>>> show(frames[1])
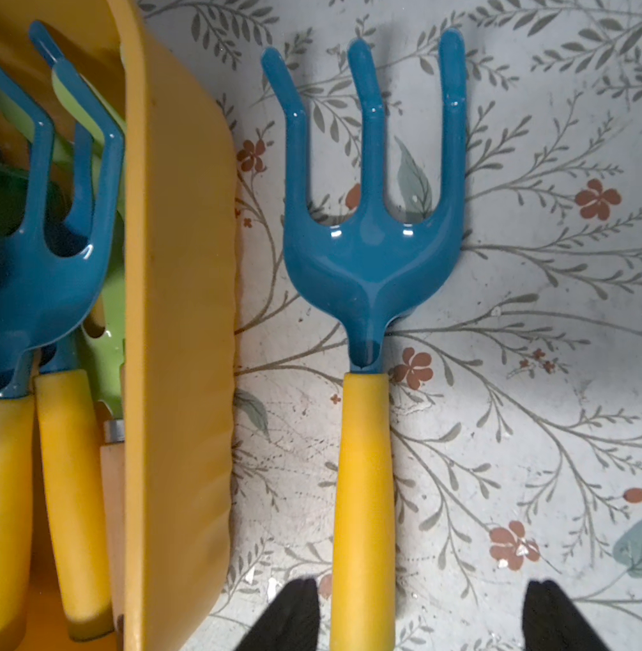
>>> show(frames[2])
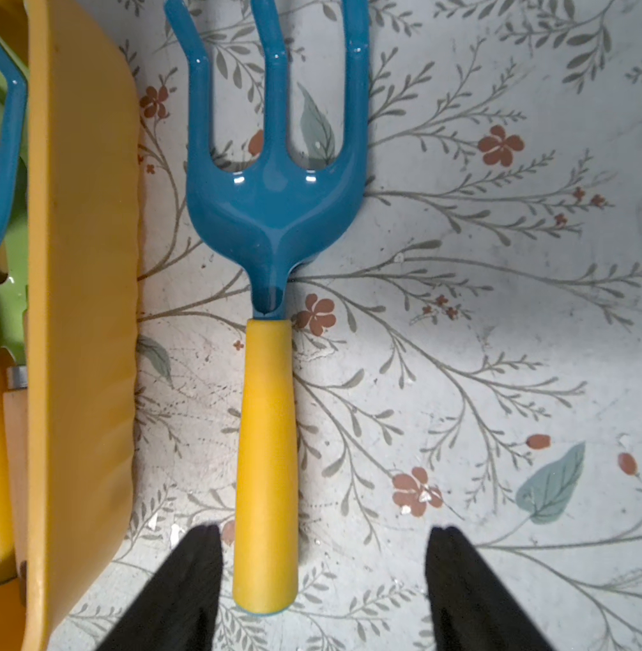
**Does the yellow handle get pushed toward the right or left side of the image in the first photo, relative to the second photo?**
right

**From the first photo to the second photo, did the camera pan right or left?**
right

